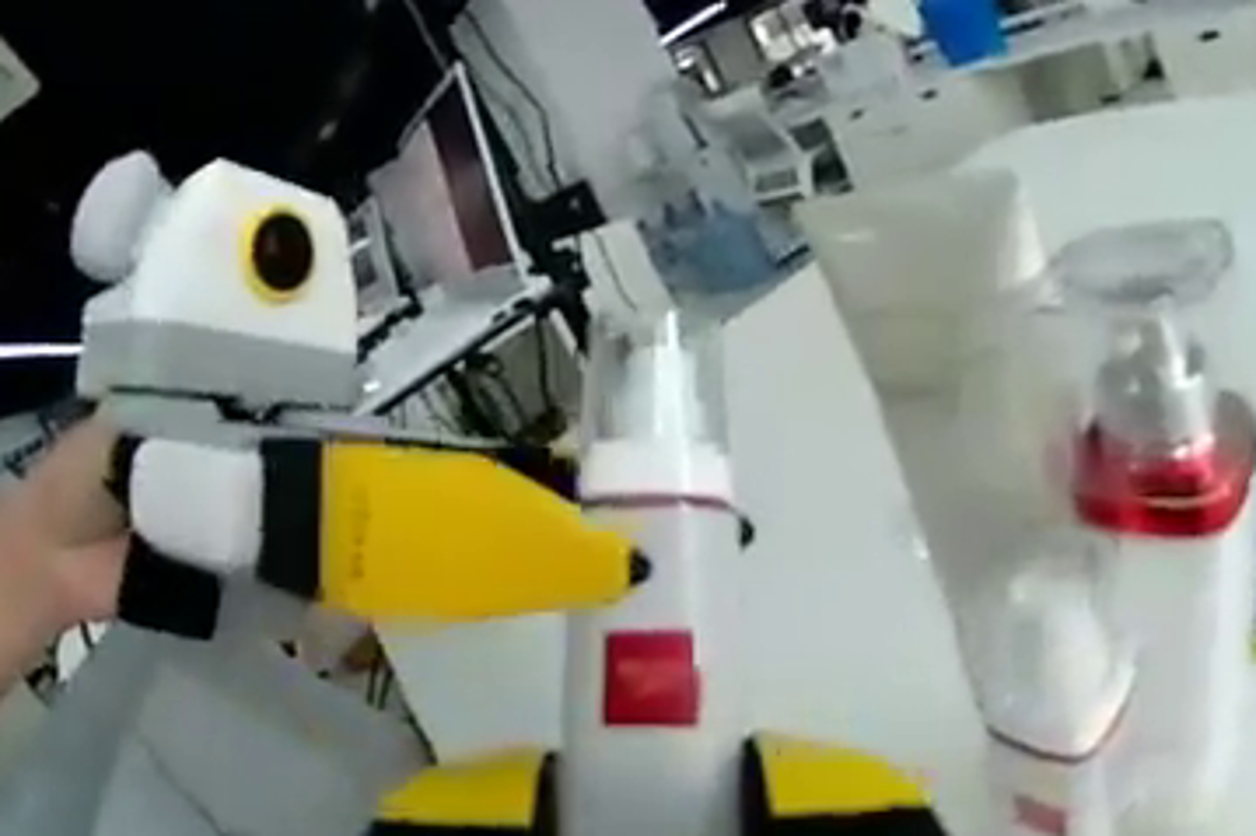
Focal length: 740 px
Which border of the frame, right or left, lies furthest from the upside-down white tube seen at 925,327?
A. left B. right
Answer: A.
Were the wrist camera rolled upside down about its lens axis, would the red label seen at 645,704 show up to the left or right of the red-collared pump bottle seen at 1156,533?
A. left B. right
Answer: B.
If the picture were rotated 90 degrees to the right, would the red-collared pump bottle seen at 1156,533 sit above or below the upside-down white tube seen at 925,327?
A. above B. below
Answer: B.
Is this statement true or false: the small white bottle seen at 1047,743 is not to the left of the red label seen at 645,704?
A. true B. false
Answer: A.
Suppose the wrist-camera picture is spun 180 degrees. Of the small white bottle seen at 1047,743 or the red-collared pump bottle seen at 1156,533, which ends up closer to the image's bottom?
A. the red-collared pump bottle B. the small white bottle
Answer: A.
